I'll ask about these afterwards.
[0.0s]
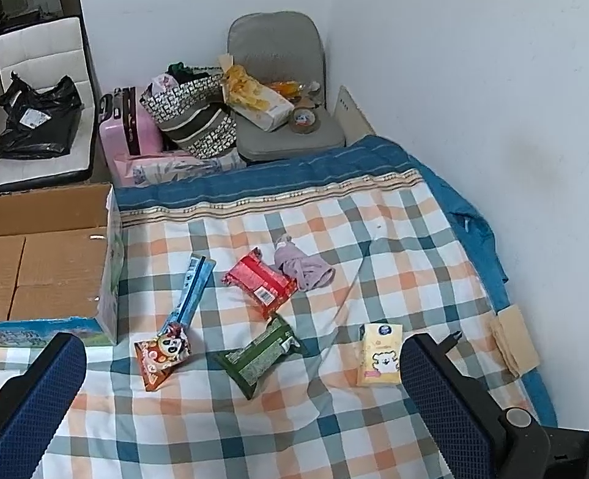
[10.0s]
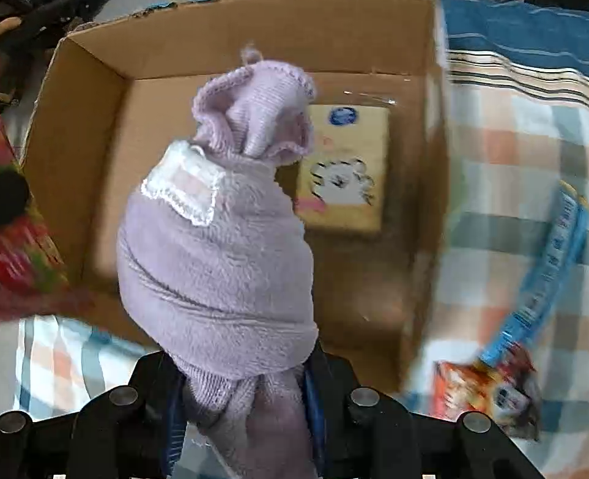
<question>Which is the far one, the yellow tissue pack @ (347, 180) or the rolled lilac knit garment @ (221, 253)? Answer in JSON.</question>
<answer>{"estimate": "yellow tissue pack"}</answer>
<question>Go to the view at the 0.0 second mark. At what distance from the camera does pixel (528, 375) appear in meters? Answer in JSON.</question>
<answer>{"estimate_m": 0.578}</answer>
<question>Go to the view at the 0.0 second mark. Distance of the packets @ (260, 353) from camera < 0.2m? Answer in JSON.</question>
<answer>{"estimate": false}</answer>
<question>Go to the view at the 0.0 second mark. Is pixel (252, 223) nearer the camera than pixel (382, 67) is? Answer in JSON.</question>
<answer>{"estimate": true}</answer>
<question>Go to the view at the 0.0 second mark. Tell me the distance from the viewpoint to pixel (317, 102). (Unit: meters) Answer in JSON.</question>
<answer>{"estimate_m": 1.508}</answer>
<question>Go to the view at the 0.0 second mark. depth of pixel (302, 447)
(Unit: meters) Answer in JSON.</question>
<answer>{"estimate_m": 0.481}</answer>
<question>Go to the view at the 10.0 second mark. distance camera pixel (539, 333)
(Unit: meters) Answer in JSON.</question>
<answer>{"estimate_m": 0.260}</answer>
